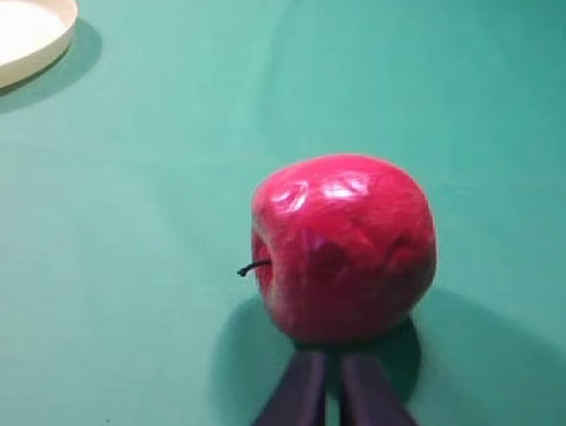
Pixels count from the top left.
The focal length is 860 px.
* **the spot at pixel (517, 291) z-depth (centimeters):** 32.2
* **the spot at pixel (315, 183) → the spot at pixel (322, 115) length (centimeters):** 18.6
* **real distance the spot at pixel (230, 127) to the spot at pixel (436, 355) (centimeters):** 19.0
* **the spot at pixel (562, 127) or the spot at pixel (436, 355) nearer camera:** spot at pixel (436, 355)
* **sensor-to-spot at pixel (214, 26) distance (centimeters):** 56.2
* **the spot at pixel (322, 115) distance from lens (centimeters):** 45.1
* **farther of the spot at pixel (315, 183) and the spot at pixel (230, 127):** spot at pixel (230, 127)
